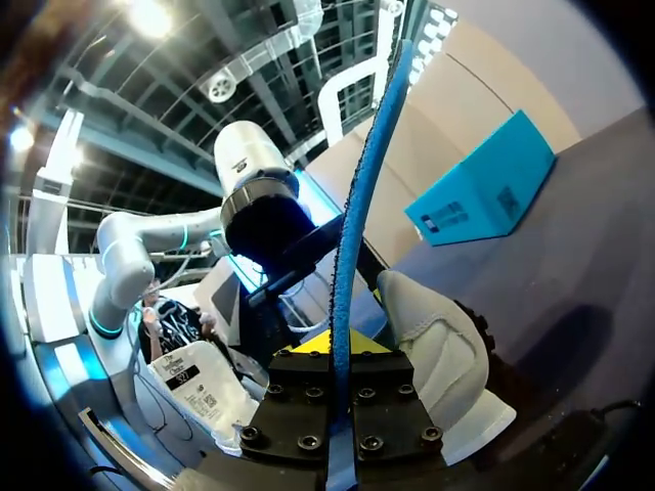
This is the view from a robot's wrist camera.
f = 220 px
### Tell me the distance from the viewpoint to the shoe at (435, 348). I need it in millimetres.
93 millimetres

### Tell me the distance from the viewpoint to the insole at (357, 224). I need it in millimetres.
81 millimetres

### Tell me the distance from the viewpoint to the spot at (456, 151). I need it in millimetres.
1889 millimetres

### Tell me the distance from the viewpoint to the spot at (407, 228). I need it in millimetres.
1978 millimetres

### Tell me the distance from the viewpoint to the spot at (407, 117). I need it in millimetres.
1930 millimetres

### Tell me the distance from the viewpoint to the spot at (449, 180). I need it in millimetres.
328 millimetres

